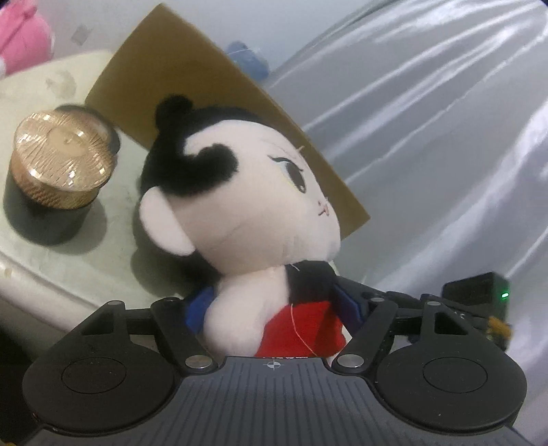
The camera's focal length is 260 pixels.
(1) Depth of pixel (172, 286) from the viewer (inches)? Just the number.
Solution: 5.7
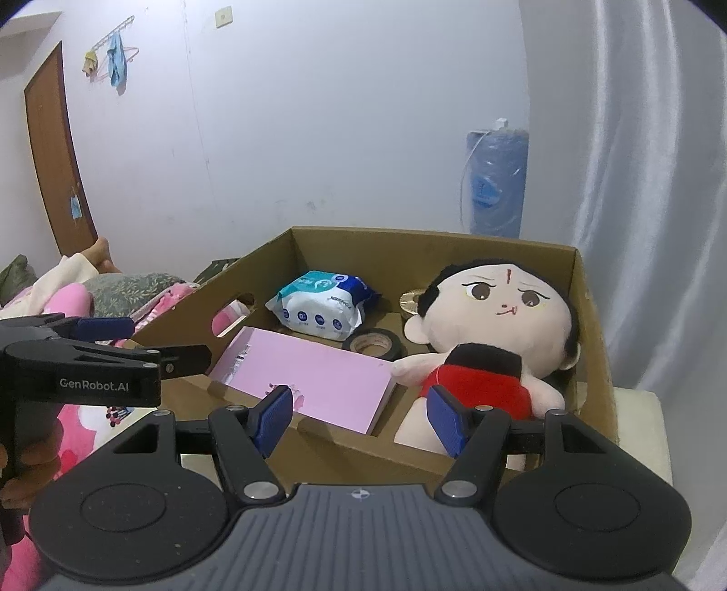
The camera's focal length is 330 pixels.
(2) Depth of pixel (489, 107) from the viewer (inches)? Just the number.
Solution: 35.0
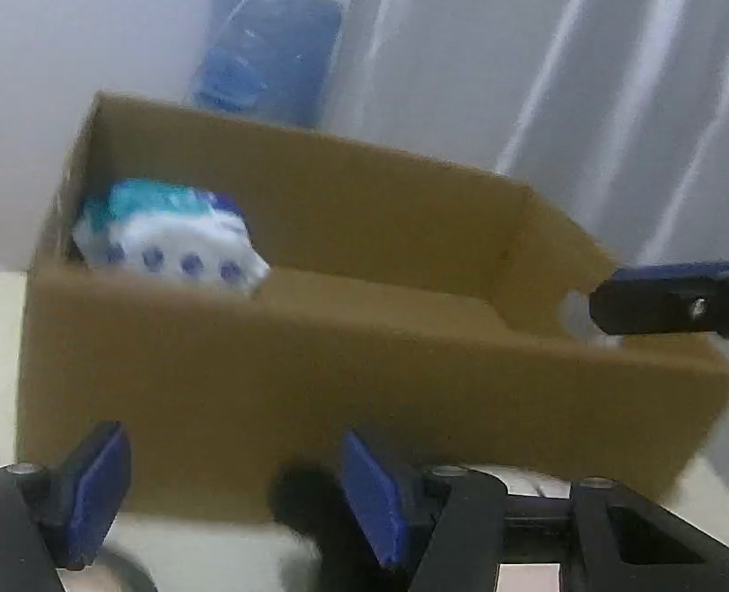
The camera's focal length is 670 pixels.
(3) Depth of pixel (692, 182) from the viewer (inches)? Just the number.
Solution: 22.3
